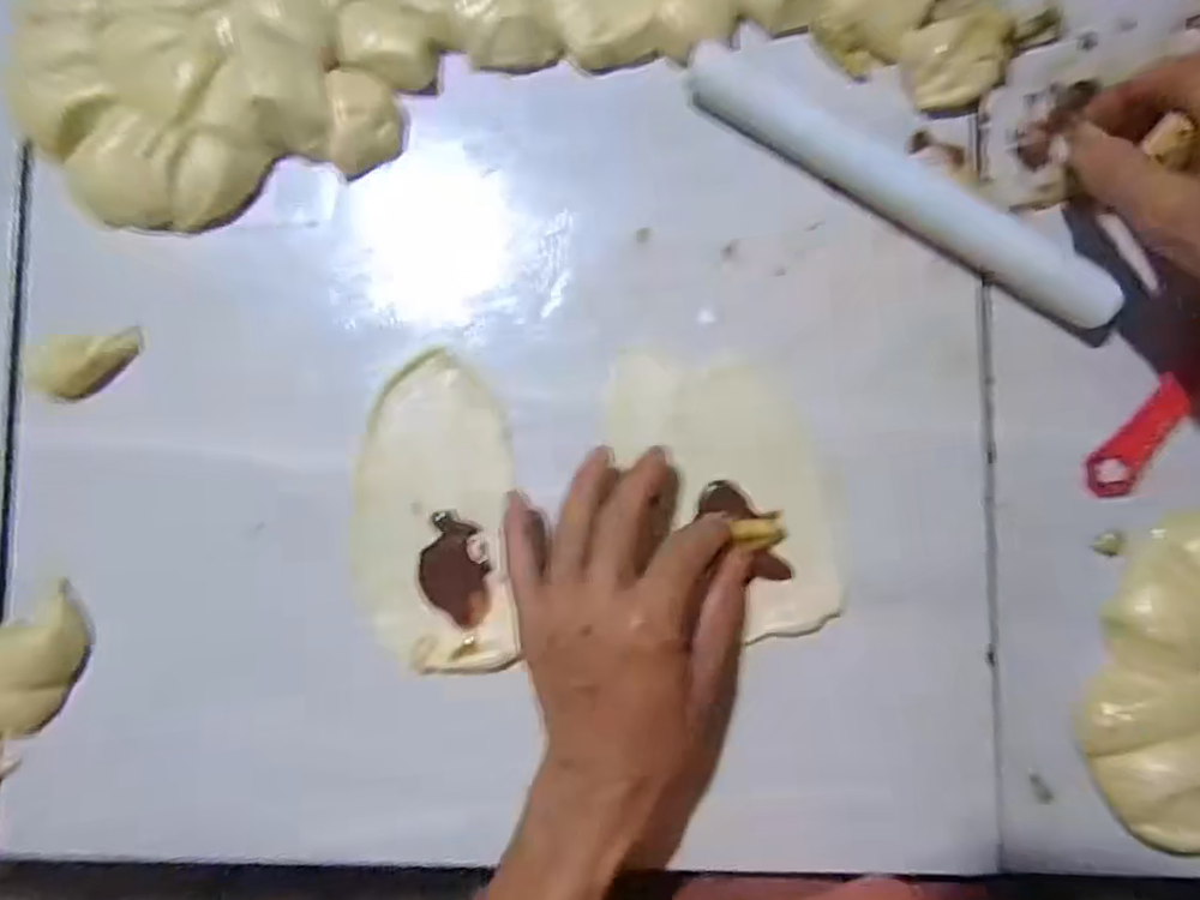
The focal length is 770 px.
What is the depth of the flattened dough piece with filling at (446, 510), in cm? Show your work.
Opposite edges: (429, 349), (437, 673)
Real size: about 16.2 cm
Apparent size = sqrt((437 - 429)^2 + (673 - 349)^2) = 324 px
Distance from the camera = focal length * real size / apparent size = 770 * 16.2 / 324 = 38.5 cm
